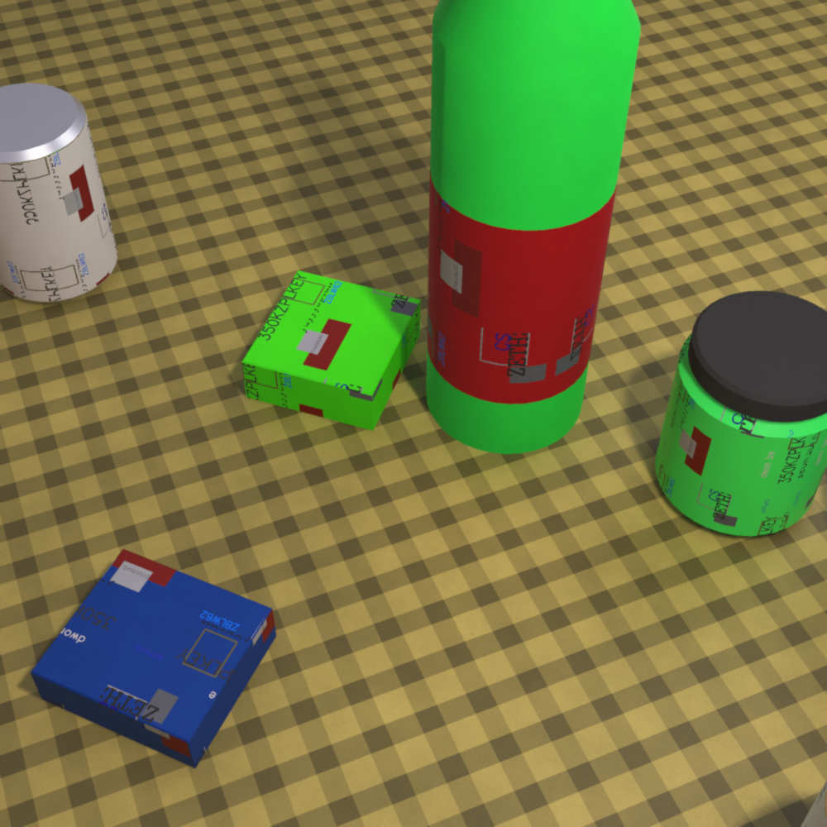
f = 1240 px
The range from the camera to the point at (246, 700) is 56.8 centimeters.
The point at (469, 381) lies at roughly 63.5 centimeters from the camera.
The distance from the camera to the point at (76, 237) is 71.6 centimeters.
